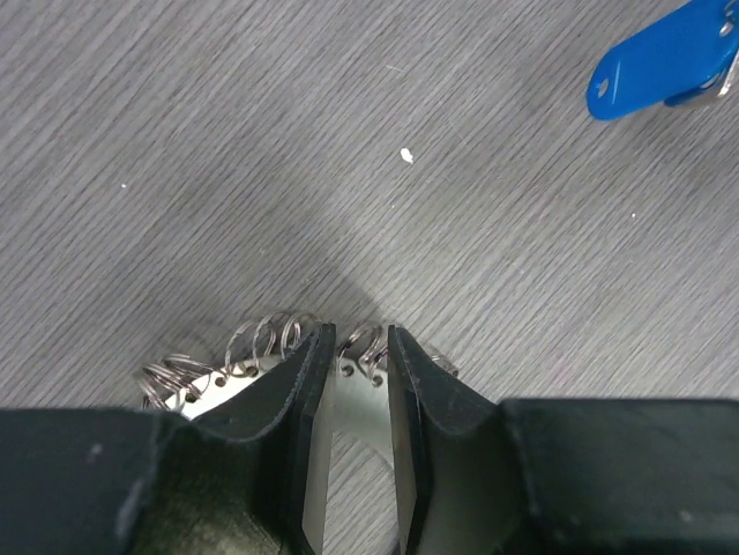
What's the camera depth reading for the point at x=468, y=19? 6 in
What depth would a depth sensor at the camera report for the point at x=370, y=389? 7 in
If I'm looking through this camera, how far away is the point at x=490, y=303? 7 in
